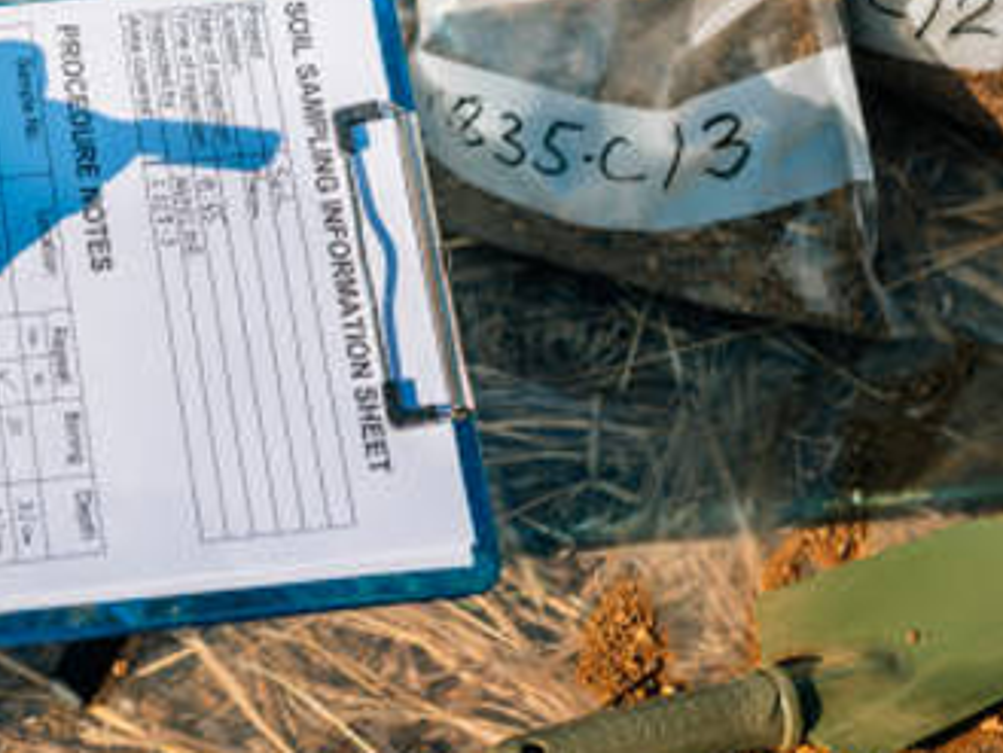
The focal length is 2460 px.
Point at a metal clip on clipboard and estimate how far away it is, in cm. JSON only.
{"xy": [431, 266], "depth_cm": 76.0}
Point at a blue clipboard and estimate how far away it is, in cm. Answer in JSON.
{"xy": [7, 623], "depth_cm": 73.8}
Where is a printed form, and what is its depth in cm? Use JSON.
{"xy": [7, 349], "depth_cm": 75.3}
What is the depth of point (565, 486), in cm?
99.9
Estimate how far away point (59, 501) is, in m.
0.74
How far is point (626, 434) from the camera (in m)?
1.01
